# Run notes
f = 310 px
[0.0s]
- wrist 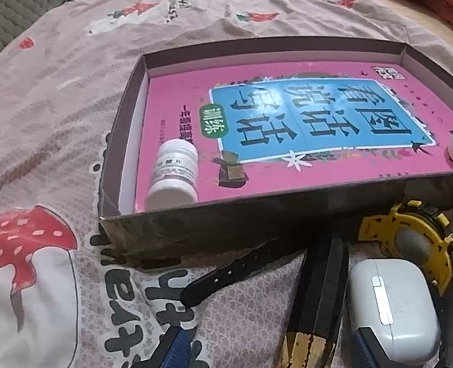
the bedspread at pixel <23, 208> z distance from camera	20.0cm
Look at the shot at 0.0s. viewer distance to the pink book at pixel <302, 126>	22.8cm
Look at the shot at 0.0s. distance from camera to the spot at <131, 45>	40.7cm
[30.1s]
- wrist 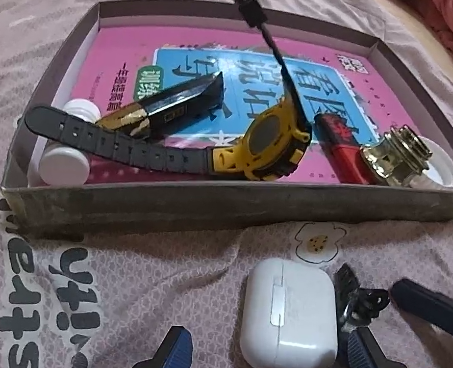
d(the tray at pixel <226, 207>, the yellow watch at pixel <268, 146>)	3.7cm
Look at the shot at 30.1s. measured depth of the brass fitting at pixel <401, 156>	16.4cm
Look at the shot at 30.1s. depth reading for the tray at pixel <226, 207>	14.4cm
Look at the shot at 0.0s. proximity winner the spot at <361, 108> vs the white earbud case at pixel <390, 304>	the white earbud case at pixel <390, 304>
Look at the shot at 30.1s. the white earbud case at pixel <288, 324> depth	12.1cm
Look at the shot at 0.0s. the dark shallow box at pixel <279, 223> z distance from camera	15.3cm
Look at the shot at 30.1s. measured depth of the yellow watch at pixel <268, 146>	15.5cm
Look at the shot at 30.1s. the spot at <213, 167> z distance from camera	16.9cm
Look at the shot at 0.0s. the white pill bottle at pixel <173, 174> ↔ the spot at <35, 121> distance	21.4cm
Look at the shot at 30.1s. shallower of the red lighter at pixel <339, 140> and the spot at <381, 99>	the red lighter at pixel <339, 140>
